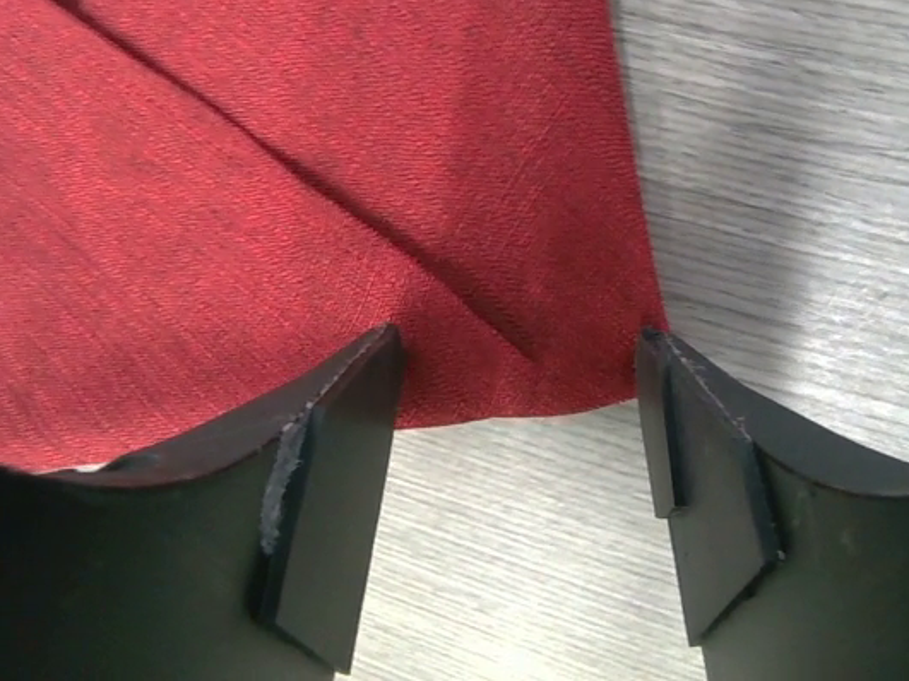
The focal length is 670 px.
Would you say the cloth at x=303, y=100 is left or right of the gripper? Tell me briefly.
Going by the photo, left.
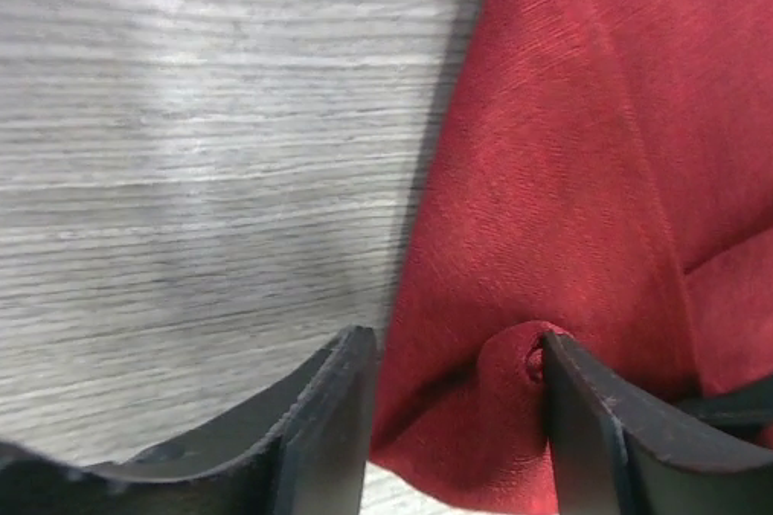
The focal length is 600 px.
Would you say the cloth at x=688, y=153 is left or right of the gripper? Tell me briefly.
Going by the photo, right.
